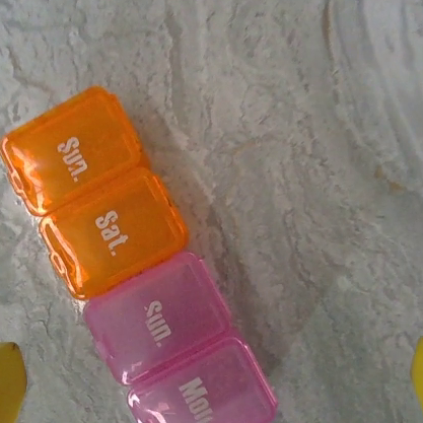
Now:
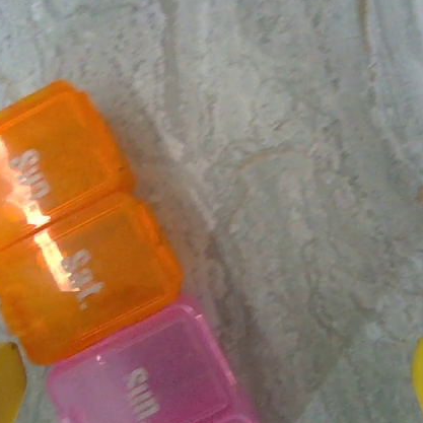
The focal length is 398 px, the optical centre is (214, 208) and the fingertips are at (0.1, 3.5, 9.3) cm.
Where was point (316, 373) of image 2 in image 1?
[298, 318]
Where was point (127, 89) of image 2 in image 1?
[143, 95]
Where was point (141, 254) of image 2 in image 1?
[156, 213]
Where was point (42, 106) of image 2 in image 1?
[80, 105]
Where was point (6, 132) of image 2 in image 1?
[54, 125]
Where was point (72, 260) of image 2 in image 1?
[104, 218]
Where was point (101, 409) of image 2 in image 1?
[127, 333]
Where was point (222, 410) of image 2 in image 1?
[221, 333]
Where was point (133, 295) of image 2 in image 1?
[150, 245]
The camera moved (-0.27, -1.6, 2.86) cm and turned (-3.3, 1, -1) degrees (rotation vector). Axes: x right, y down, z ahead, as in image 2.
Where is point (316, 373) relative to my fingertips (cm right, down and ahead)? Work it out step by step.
Match in image 1: (298, 318)
Lens distortion: small
Corrected for the turn = (298, 318) rotated by (3.3, -1, 1) degrees = (288, 295)
Disparity in y = 295 − 373 = -78 px
Pixels from centre = 295 − 208 = 87 px
Depth = (focal length × move down − pixels from centre × move ahead) ÷ disparity = (398 × (-1.6) − 87 × 2.86) ÷ (-78) = (-636.8 − 248.82) ÷ (-78) = -885.62 ÷ (-78) = 11.4 cm
Right of the camera = (x − centre x) × depth ÷ focal length = (316 − 214) × 11.4 ÷ 398 = 2.9 cm
Down from the camera = (y − centre y) × depth ÷ focal length = (373 − 208) × 11.4 ÷ 398 = 4.7 cm
Offset = (right, down, depth) − fingertips = (2.9, 4.7, 11.4) − (0.1, 3.5, 9.3) = (2.8, 1.2, 2.1) cm
Would the fingertips close on that exact spot? no
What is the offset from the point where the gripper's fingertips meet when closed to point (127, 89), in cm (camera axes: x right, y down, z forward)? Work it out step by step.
Match in image 1: (143, 95)
Lens distortion: small
Corrected for the turn = (143, 95) rotated by (3.3, -1, 1) degrees = (137, 68)
Disparity in y = 68 − 89 = -21 px
Pixels from centre = 68 − 208 = -140 px
Depth = (focal length × move down − pixels from centre × move ahead) ÷ disparity = (398 × (-1.6) − (-140) × 2.86) ÷ (-21) = (-636.8 − (-400.4)) ÷ (-21) = -236.4 ÷ (-21) = 11.3 cm
Right of the camera = (x − centre x) × depth ÷ focal length = (127 − 214) × 11.3 ÷ 398 = -2.5 cm
Down from the camera = (y − centre y) × depth ÷ focal length = (89 − 208) × 11.3 ÷ 398 = -3.4 cm
Offset = (right, down, depth) − fingertips = (-2.5, -3.4, 11.3) − (0.1, 3.5, 9.3) = (-2.6, -6.9, 2.0) cm
Would the fingertips close on that exact spot? no
